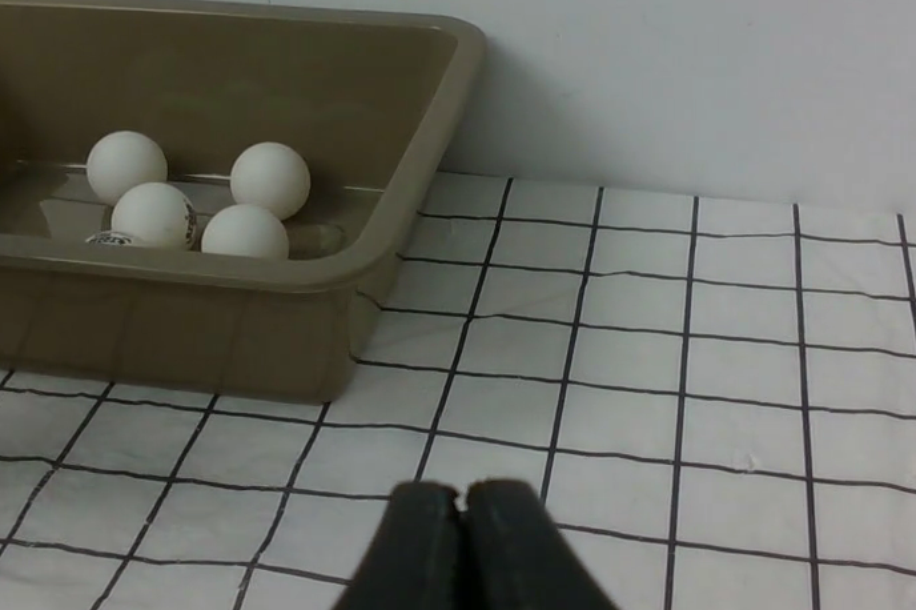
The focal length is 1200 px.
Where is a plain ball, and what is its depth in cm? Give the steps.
Position in the image: (269, 172)
Endpoints: (235, 164), (308, 191)
Apparent size = √((308 − 235)² + (191 − 164)²) = 78 px
Physical size ≈ 3.9 cm
Distance from the camera = focal length × physical size / apparent size = 1200 × 3.9 / 78 = 60.0 cm
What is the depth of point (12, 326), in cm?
50.0
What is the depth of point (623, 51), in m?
0.588
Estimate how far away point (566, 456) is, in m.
0.471
